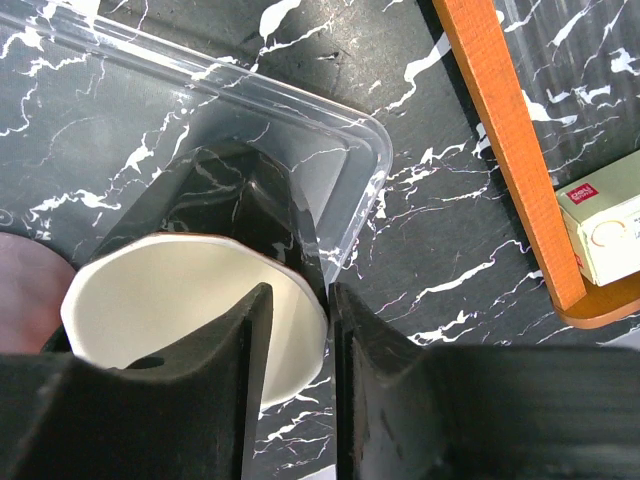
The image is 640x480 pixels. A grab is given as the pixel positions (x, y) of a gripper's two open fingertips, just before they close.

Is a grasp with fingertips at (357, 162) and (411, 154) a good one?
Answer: Yes

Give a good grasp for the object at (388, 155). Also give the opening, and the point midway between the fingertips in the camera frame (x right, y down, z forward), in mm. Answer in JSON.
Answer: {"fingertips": [[360, 162], [409, 157]], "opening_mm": 27, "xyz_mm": [35, -46, 216]}

